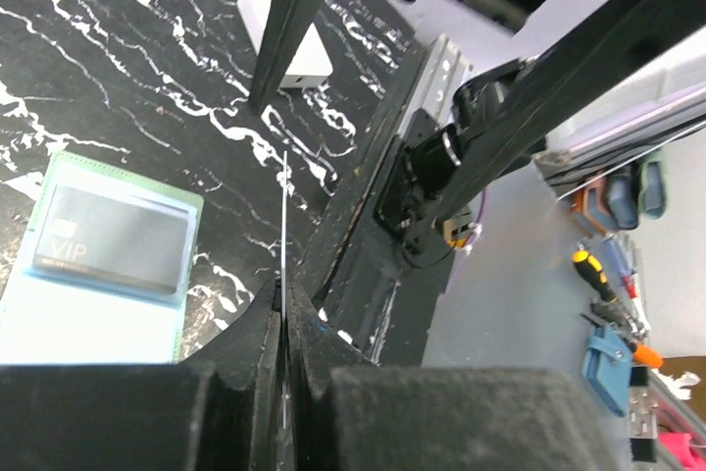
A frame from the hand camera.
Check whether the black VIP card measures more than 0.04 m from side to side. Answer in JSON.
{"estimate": true}

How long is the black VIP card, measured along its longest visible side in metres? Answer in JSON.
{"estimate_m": 0.088}

